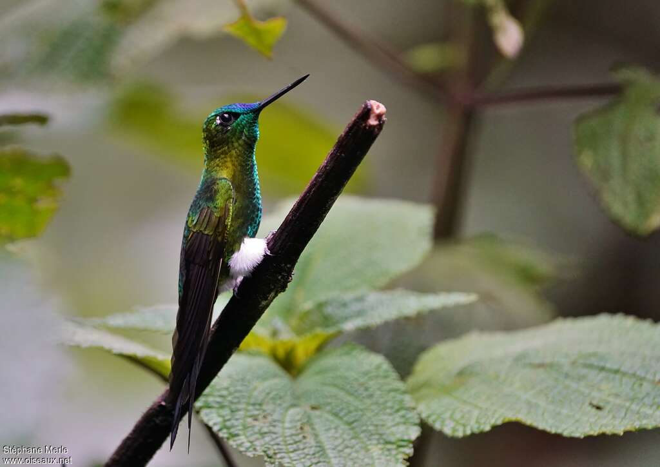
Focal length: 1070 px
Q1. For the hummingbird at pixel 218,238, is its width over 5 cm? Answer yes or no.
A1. no

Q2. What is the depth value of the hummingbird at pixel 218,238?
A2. 31.2 cm

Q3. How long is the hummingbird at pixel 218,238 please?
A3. 10.4 cm

